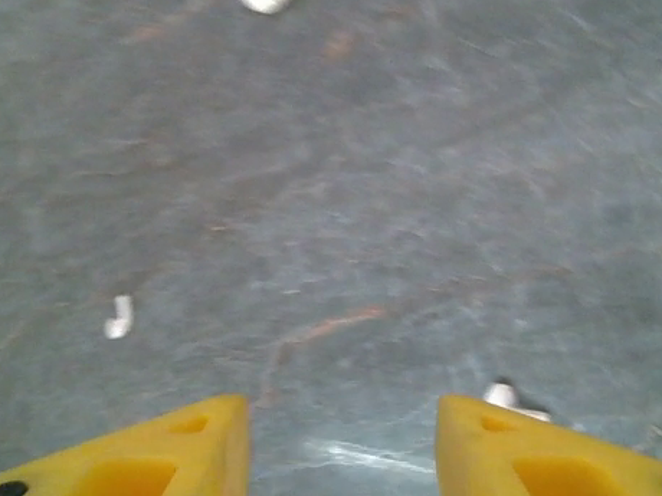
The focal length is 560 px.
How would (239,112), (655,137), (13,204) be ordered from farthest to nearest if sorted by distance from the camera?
(13,204), (239,112), (655,137)

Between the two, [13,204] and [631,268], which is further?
[13,204]

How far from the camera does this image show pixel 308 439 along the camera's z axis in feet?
1.21

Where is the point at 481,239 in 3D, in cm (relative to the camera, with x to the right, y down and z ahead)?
(8.4, -0.5, 31.4)

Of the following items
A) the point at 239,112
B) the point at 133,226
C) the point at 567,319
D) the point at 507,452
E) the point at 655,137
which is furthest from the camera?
the point at 133,226

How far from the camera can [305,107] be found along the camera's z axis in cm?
36.0

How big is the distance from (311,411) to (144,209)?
19.4 cm

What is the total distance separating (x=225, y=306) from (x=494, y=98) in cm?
22.4

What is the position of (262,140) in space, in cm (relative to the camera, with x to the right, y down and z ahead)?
(-4.6, -7.3, 37.5)

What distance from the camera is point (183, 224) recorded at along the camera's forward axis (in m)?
0.41

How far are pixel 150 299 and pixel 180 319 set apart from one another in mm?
32

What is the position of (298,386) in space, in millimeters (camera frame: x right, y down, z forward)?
(-21, 89, 371)

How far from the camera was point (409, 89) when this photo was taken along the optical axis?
12.92 inches

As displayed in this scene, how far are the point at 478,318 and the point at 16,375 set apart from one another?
404 millimetres

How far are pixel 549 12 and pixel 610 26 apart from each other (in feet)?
0.11

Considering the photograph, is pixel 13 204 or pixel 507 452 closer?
pixel 507 452

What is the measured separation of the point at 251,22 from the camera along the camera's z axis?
1.232 ft

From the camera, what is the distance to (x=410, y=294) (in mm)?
334

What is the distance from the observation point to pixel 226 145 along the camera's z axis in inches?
15.31

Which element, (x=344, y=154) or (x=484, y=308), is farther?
(x=344, y=154)

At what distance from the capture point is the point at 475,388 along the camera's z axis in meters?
0.32

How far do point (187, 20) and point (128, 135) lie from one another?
0.10 metres

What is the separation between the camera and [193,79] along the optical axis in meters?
0.40
